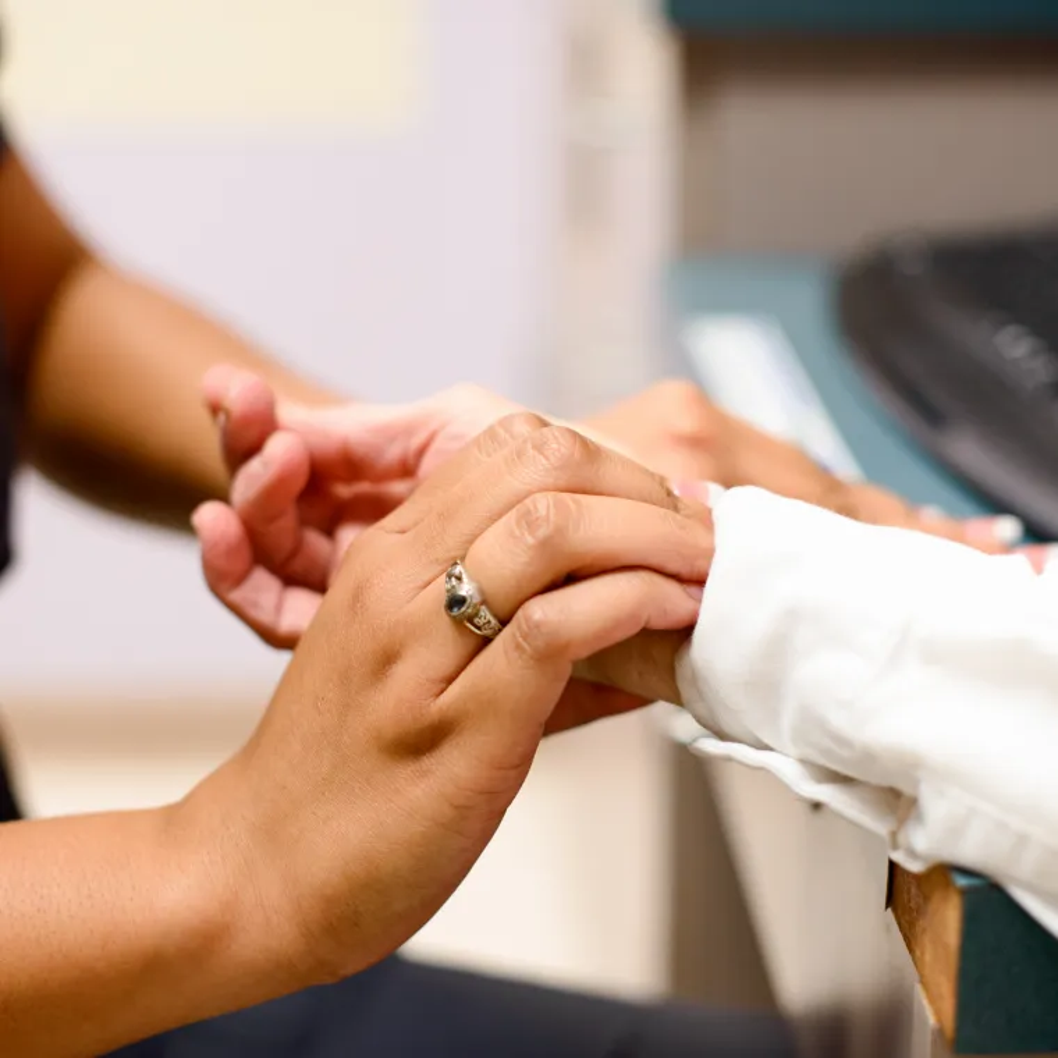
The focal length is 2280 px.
the silver ring @ x=468, y=603 range from camera (mm): 493
